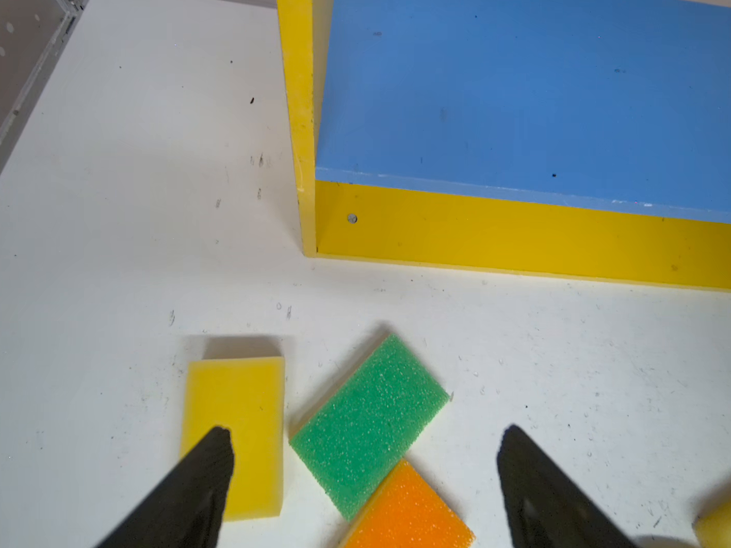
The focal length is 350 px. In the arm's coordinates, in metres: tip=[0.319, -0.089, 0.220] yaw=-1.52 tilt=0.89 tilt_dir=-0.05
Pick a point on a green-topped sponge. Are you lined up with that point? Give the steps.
Green-topped sponge: pixel (368, 424)
Where the gripper would land if it went straight down: (328, 420)
Gap right in the image ≈ 0.030 m
Gap up in the image ≈ -0.003 m
Image right, in the arm's axes = (cos(yaw), sin(yaw)) = (cos(-1.52), sin(-1.52)) = (0.051, -0.999)
Image up, in the arm's axes = (-sin(yaw), cos(yaw)) = (0.999, 0.051)
Move = gap right × image right + gap up × image up = 0.030 × (0.051, -0.999) + (-0.003) × (0.999, 0.051) = (-0.001, -0.030) m
Goal = tip + move = (0.319, -0.089) + (-0.001, -0.030) = (0.318, -0.119) m
Length of the move = √((-0.001)² + (-0.030)²) = 0.030 m
Lined up (within 0.02 m)? 0.030 ≥ 0.02, so no
